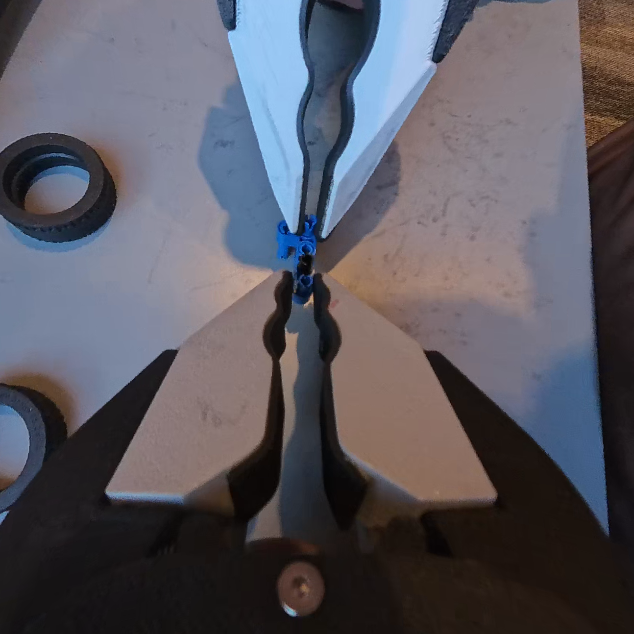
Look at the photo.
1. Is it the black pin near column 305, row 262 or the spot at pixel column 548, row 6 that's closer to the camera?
It looks like the black pin near column 305, row 262 is nearer.
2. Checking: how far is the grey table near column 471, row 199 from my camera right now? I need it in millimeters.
196 millimeters or so.
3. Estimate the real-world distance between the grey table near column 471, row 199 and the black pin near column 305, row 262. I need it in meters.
It's about 0.102 meters.
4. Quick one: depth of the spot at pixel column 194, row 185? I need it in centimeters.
17.4 centimeters, roughly.
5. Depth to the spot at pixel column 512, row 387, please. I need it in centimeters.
It's 17.6 centimeters away.
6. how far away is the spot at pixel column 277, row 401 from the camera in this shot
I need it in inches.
Maybe 3.3 inches.
